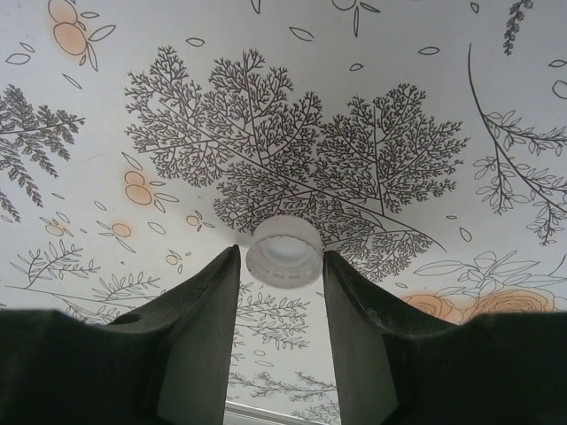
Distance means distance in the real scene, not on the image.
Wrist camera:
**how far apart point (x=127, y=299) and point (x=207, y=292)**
Straight line: 12 cm.

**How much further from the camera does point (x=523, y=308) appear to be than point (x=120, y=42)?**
By about 5 cm.

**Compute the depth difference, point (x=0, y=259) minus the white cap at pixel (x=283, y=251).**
My estimate is 3 cm.

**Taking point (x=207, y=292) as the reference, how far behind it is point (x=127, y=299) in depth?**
That's about 9 cm.

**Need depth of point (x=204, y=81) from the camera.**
Maybe 11 cm.

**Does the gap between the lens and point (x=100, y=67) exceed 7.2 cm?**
Yes.

